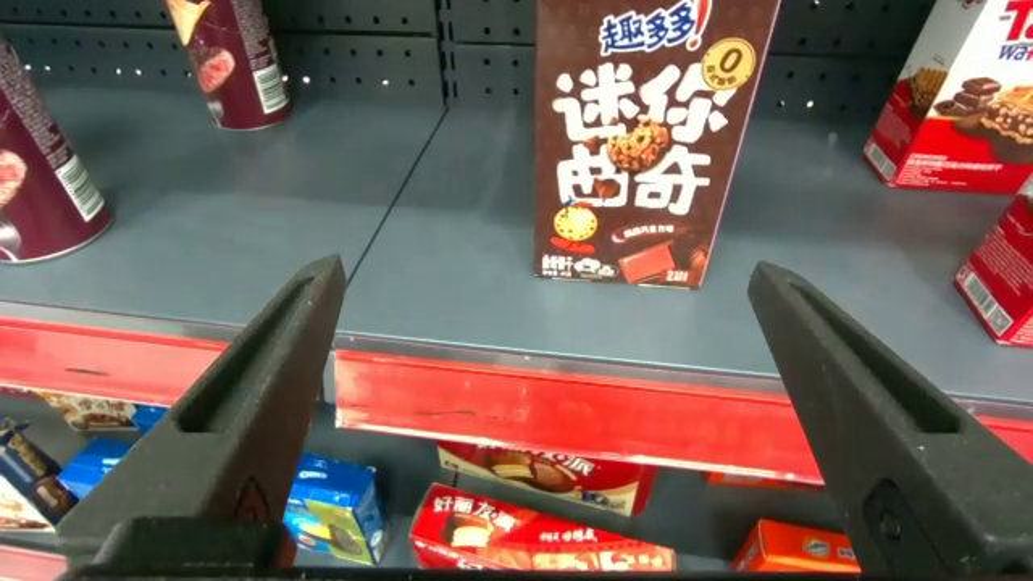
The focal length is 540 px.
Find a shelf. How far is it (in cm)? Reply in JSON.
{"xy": [404, 242], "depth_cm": 30.8}
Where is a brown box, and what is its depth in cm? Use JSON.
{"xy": [656, 137], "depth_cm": 21.9}
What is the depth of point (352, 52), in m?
0.436
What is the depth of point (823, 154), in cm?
37.7
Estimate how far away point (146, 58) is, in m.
0.475
